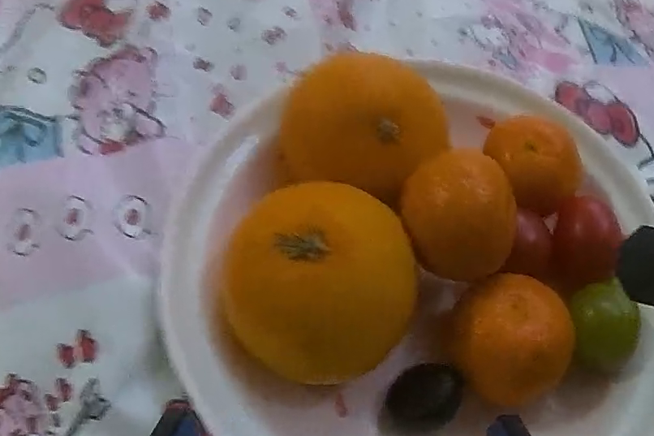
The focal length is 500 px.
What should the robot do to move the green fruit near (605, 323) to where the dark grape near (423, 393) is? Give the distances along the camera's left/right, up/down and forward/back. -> Left: 2.6 inches, down: 0.9 inches, forward: 0.1 inches
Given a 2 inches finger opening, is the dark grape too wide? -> No
